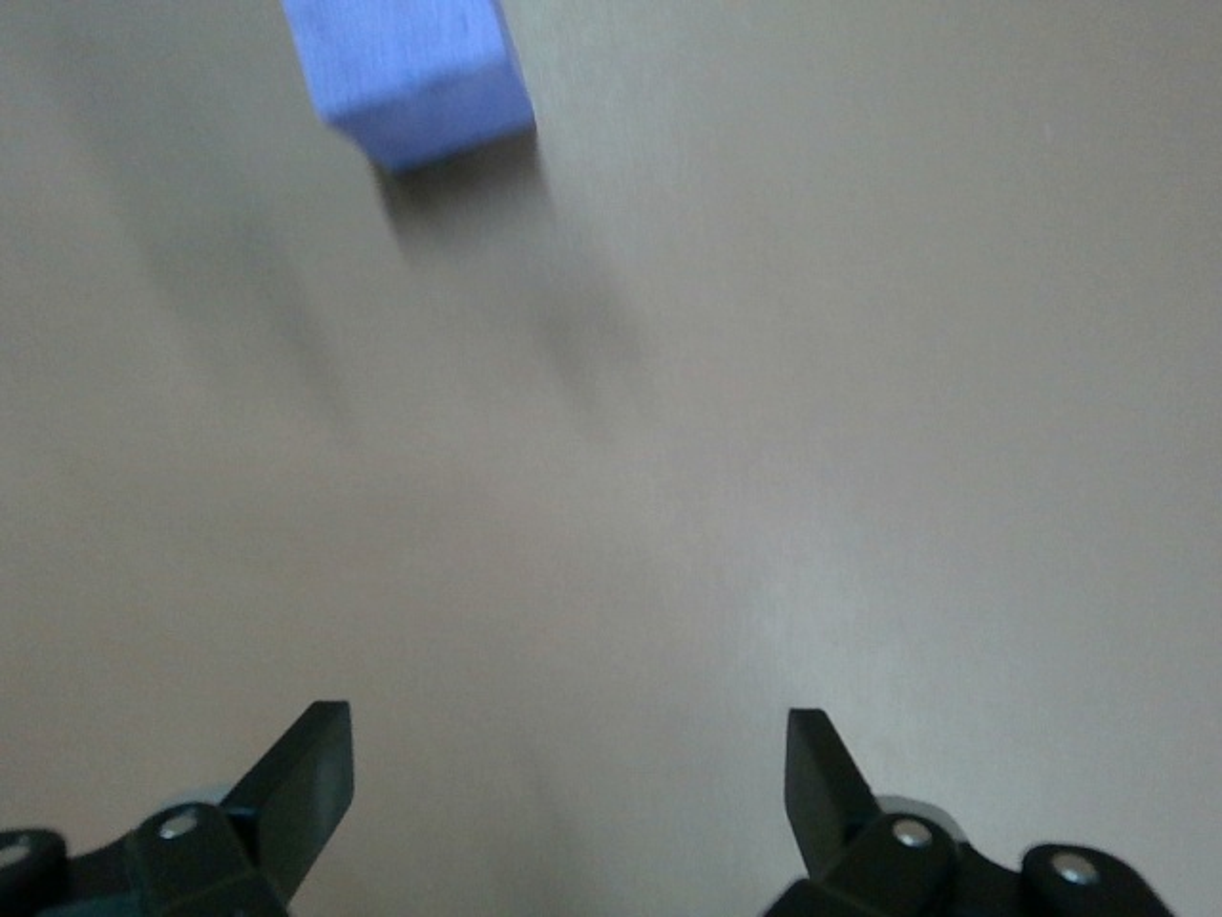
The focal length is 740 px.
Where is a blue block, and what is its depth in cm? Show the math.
Location: (417, 77)
Endpoints: (312, 95), (508, 36)
Size in pixels = √((508 - 312)² + (95 - 36)²) = 205 px
True size ≈ 6.0 cm
Depth = focal length × true size / size in pixels = 740 × 6.0 / 205 = 21.7 cm
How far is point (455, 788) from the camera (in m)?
0.312
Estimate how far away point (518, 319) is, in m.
0.284
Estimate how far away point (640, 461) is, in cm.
29.2
